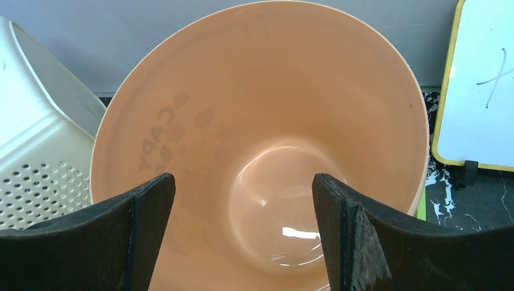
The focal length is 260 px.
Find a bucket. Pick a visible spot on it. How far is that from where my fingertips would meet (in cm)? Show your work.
Where the fingertips would meet: pixel (242, 178), depth ≈ 14.9 cm
Bucket: pixel (272, 98), depth ≈ 32.5 cm
Ahead = object depth - fingertip depth = 32.5 - 14.9 = 17.6 cm
Right of the fingertips ≈ 2.7 cm
Down from the fingertips ≈ -7.8 cm
Distance = √(ahead² + right² + down²) = √(17.6² + 2.7² + (-7.8)²) = 19.4 cm
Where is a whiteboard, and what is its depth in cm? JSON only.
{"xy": [473, 133], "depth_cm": 32.5}
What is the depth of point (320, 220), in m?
0.13
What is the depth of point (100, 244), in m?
0.08
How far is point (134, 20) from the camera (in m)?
0.44
